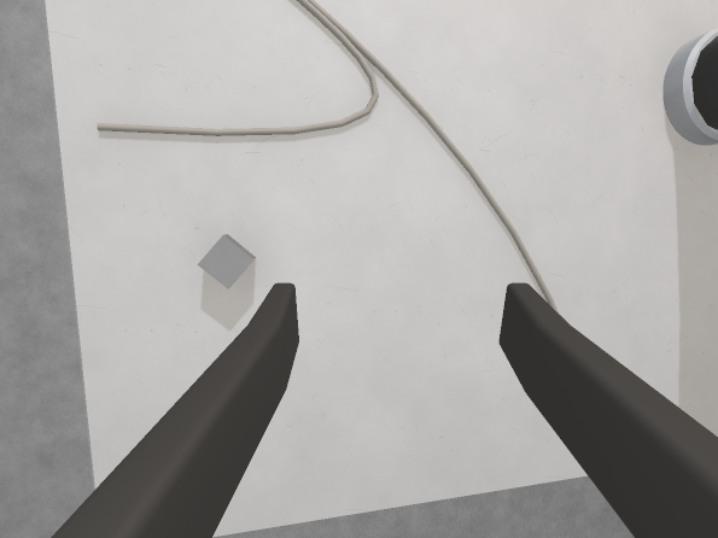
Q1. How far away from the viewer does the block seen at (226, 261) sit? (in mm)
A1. 262 millimeters.

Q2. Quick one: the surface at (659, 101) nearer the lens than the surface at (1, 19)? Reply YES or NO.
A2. YES.

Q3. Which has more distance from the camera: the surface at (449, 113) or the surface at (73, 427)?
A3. The surface at (73, 427).

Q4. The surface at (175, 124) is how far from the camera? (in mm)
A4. 271 millimeters.

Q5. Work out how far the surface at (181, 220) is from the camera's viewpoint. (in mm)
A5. 278 millimeters.

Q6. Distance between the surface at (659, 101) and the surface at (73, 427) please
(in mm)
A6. 1213 millimeters.

